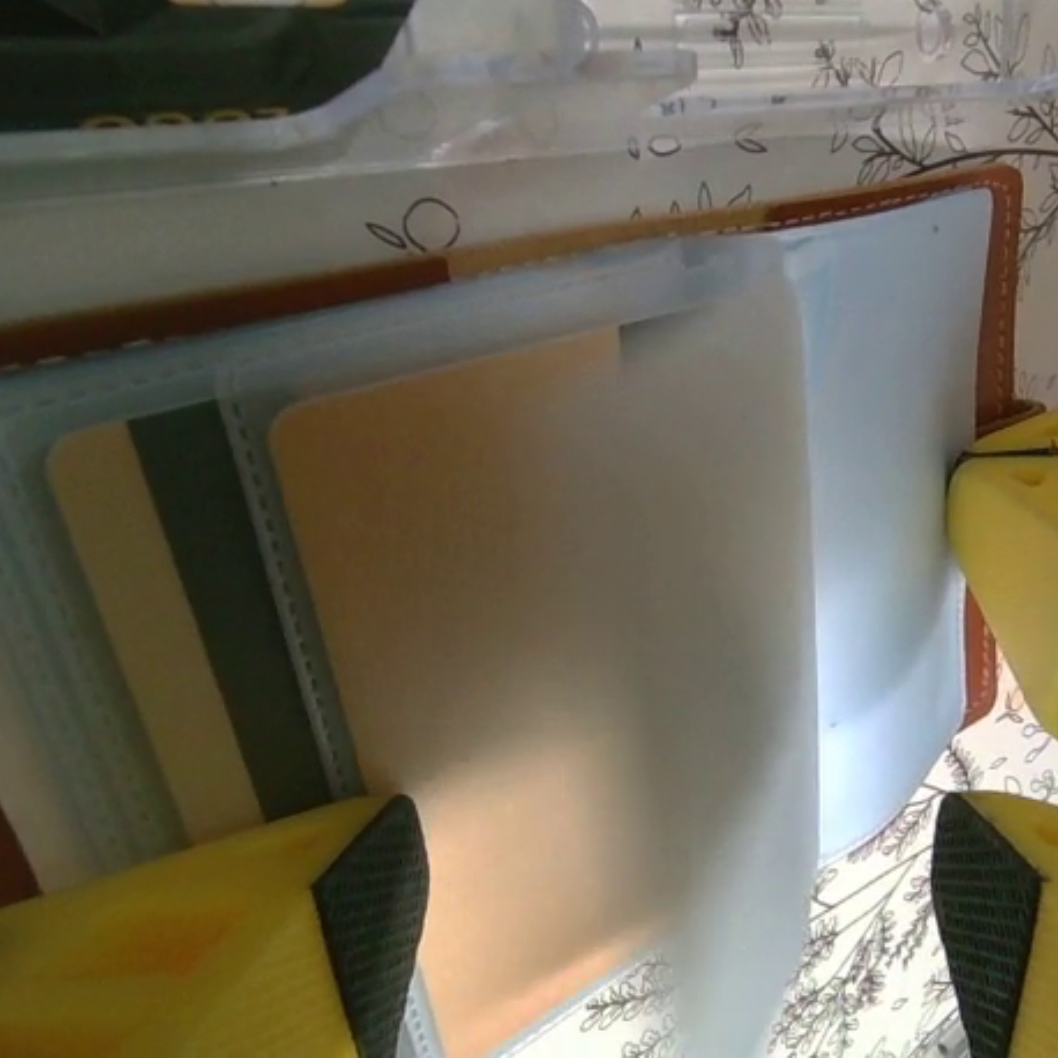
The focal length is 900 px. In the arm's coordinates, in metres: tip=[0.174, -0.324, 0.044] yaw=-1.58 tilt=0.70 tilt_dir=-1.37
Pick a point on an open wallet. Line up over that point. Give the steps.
Open wallet: pixel (897, 366)
Going straight down, the gripper lands at: (582, 760)
Offset right in the image ≈ 0.056 m
Offset up in the image ≈ 0.041 m
Image right, in the arm's axes = (cos(yaw), sin(yaw)) = (cos(-1.58), sin(-1.58)) = (-0.009, -1.000)
Image up, in the arm's axes = (-sin(yaw), cos(yaw)) = (1.000, -0.009)
Move = offset right * image right + offset up * image up = 0.056 * (-0.009, -1.000) + 0.041 * (1.000, -0.009) = (0.040, -0.056) m
Target = tip + move = (0.174, -0.324) + (0.040, -0.056) = (0.214, -0.380) m
Length of the move = sqrt(0.040^2 + (-0.056)^2) = 0.069 m
Already lined up (within 0.02 m)? 0.069 >= 0.02, so no
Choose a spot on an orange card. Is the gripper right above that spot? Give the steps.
Orange card: pixel (490, 714)
Going straight down, the gripper lands at: (582, 760)
Offset right in the image ≈ -0.011 m
Offset up in the image ≈ 0.011 m
Image right, in the arm's axes = (cos(yaw), sin(yaw)) = (cos(-1.58), sin(-1.58)) = (-0.009, -1.000)
Image up, in the arm's axes = (-sin(yaw), cos(yaw)) = (1.000, -0.009)
Move = offset right * image right + offset up * image up = -0.011 * (-0.009, -1.000) + 0.011 * (1.000, -0.009) = (0.011, 0.011) m
Target = tip + move = (0.174, -0.324) + (0.011, 0.011) = (0.185, -0.313) m
Length of the move = sqrt(0.011^2 + 0.011^2) = 0.016 m
Lined up (within 0.02 m)? 0.016 < 0.02, so yes
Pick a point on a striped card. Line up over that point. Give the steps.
Striped card: pixel (160, 620)
Going straight down, the gripper lands at: (582, 760)
Offset right in the image ≈ -0.039 m
Offset up in the image ≈ 0.031 m
Image right, in the arm's axes = (cos(yaw), sin(yaw)) = (cos(-1.58), sin(-1.58)) = (-0.009, -1.000)
Image up, in the arm's axes = (-sin(yaw), cos(yaw)) = (1.000, -0.009)
Move = offset right * image right + offset up * image up = -0.039 * (-0.009, -1.000) + 0.031 * (1.000, -0.009) = (0.031, 0.039) m
Target = tip + move = (0.174, -0.324) + (0.031, 0.039) = (0.205, -0.285) m
Length of the move = sqrt(0.031^2 + 0.039^2) = 0.050 m
Already lined up (within 0.02 m)? 0.050 >= 0.02, so no
